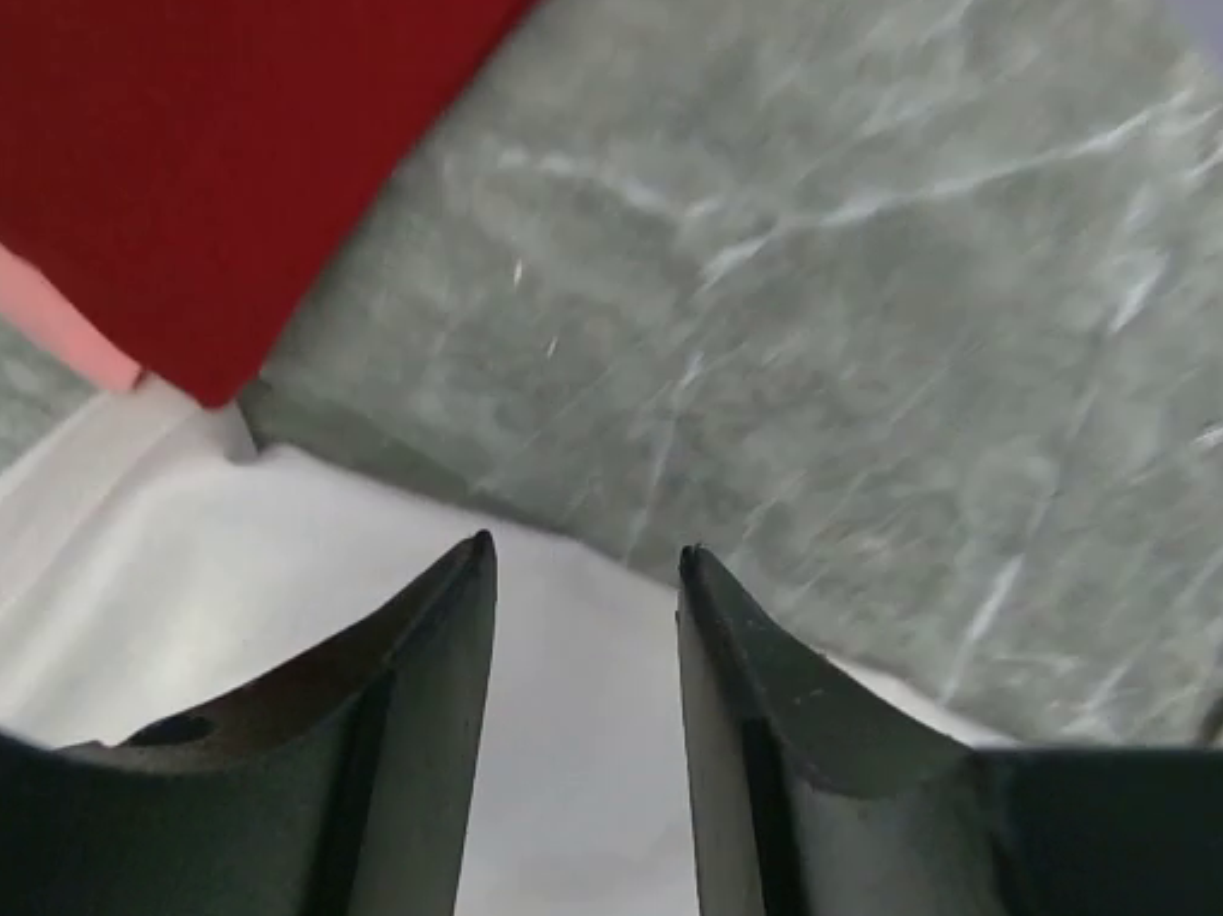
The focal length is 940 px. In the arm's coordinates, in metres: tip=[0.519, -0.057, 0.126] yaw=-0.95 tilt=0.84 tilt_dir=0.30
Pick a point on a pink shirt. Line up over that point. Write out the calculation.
Pink shirt: pixel (8, 260)
Where the gripper would land: (468, 480)
Error right in the picture: about -0.100 m
Error up in the picture: about 0.052 m
Picture right, in the arm's axes = (cos(yaw), sin(yaw)) = (cos(-0.95), sin(-0.95)) = (0.582, -0.813)
Picture up, in the arm's axes = (-sin(yaw), cos(yaw)) = (0.813, 0.582)
Move = error right * picture right + error up * picture up = -0.100 * (0.582, -0.813) + 0.052 * (0.813, 0.582) = (-0.016, 0.112) m
Target = tip + move = (0.519, -0.057) + (-0.016, 0.112) = (0.503, 0.055) m
Length of the move = sqrt((-0.016)^2 + 0.112^2) = 0.113 m
Lined up before the move (within 0.02 m)? 0.113 >= 0.02, so no
